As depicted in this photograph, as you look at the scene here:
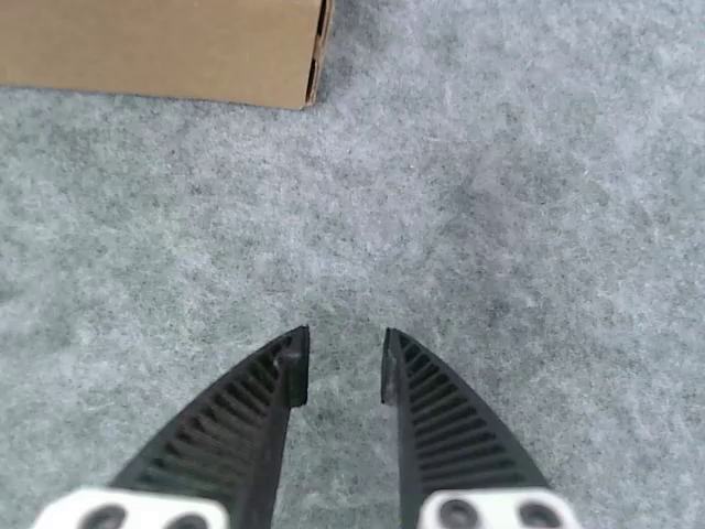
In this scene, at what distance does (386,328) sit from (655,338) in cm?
9.3

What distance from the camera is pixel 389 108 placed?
17.0cm

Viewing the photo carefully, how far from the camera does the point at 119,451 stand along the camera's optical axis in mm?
137

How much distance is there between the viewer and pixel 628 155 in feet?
0.595

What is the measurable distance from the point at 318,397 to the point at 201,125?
9.3 centimetres

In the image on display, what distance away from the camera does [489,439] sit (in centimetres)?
8.6

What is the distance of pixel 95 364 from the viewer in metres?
0.140

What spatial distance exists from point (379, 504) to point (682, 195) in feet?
0.496

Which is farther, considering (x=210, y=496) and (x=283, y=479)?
(x=283, y=479)

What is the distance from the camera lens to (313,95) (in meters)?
0.161

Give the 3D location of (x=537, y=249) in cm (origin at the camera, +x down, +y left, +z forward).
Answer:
(-0.5, -5.9, 16.7)

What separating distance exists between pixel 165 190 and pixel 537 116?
0.423 ft

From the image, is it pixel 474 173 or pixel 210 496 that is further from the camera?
pixel 474 173

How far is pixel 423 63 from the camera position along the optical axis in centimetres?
17.6

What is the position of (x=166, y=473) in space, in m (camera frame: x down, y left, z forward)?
(0.034, 0.032, 0.082)

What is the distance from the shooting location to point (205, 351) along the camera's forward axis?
0.474 ft

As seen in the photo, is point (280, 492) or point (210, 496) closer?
point (210, 496)

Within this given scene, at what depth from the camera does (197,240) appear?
0.494 ft

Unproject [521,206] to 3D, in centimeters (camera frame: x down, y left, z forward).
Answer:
(-2.0, -5.4, 17.0)

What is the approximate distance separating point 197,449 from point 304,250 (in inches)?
3.03

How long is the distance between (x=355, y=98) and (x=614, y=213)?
99 millimetres
